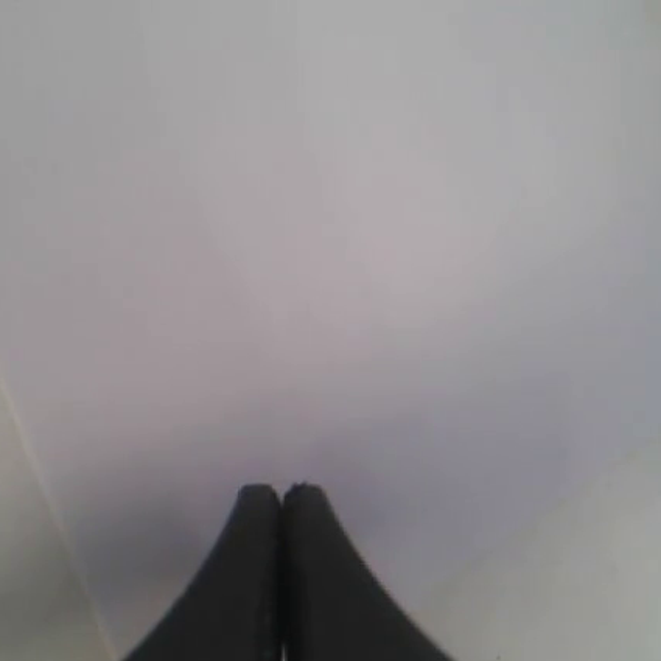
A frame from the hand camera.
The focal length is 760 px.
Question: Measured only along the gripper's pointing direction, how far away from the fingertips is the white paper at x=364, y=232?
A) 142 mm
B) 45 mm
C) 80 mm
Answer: B

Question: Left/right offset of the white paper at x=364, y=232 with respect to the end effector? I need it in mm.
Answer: Right: 17 mm.

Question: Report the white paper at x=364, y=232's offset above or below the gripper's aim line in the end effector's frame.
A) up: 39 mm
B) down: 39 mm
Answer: A

